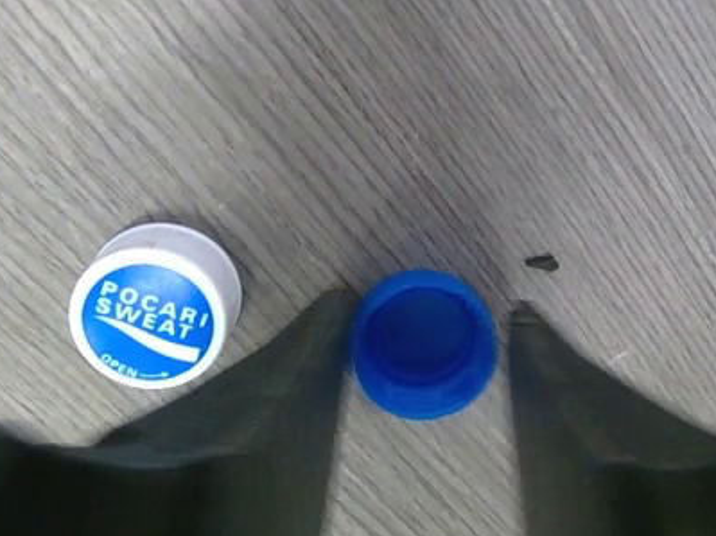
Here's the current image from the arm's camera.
- measured depth of the dark blue cap at (426, 341) (centimetres): 14.6
- the spot at pixel (415, 400) depth from viewpoint (centimetres): 14.3
- Euclidean distance the white cap at (157, 303) to the dark blue cap at (426, 341) (centimetres): 5.3
- sensor-to-white cap at (157, 303) distance (centimetres): 13.6
- true distance the spot at pixel (585, 490) to the spot at pixel (349, 214) (centimetres): 9.0
- Distance (the spot at pixel (431, 167), the spot at pixel (90, 29)) (centimetres): 6.9
- depth to the spot at pixel (411, 493) (centimetres): 17.2
- the spot at pixel (585, 490) range from camera (centimetres): 6.6
